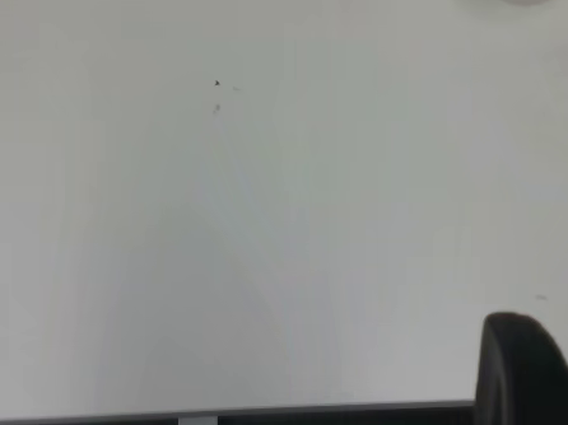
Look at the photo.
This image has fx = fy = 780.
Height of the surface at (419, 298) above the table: 0 mm
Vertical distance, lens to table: 480 mm
